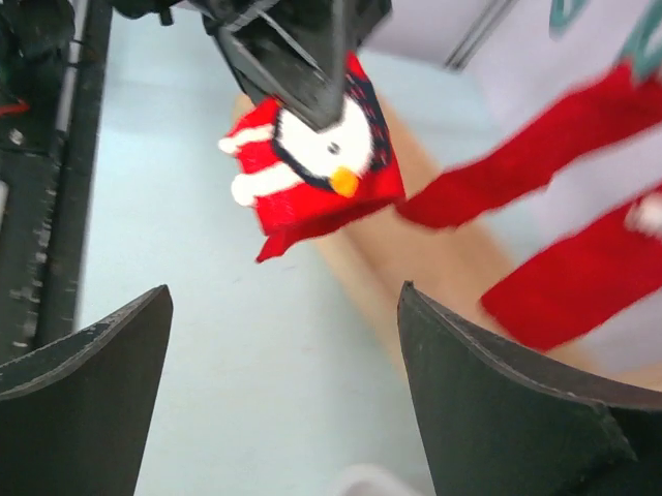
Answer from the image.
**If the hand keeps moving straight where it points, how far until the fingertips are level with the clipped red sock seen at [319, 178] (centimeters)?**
That'd be 6.2 cm.

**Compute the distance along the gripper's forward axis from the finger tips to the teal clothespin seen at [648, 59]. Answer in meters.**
Roughly 0.153 m ahead of the tips.

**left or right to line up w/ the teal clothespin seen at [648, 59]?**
Hmm, right.

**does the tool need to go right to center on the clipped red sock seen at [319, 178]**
yes

